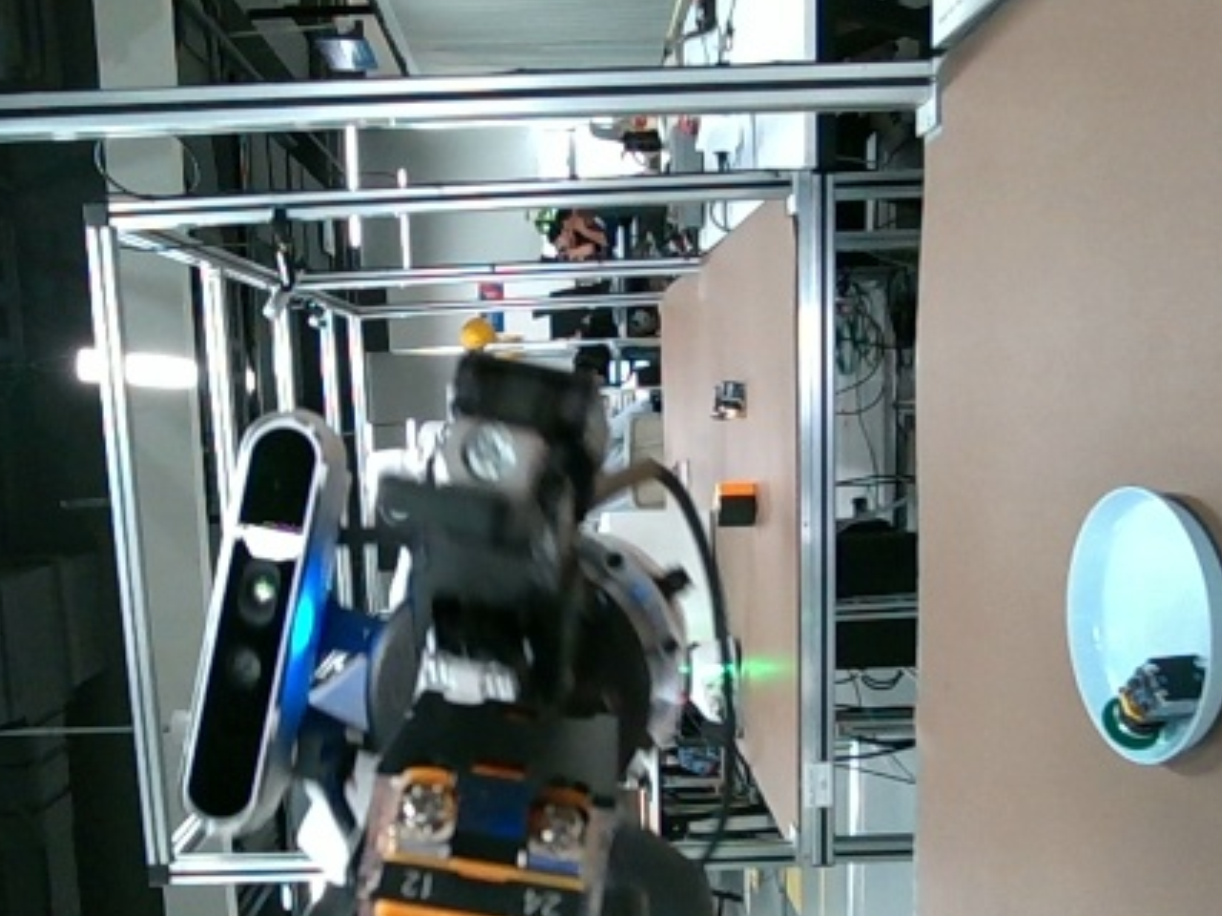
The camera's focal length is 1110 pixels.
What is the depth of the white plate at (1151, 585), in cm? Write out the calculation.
Actual size ~ 17.9 cm
Opposite edges: (1151, 493), (1151, 762)
Size in pixels = 762 - 493 = 269 px
Depth = focal length * actual size / size in pixels = 1110 * 17.9 / 269 = 73.9 cm
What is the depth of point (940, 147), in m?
1.160
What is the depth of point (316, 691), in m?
0.308
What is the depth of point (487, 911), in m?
0.135
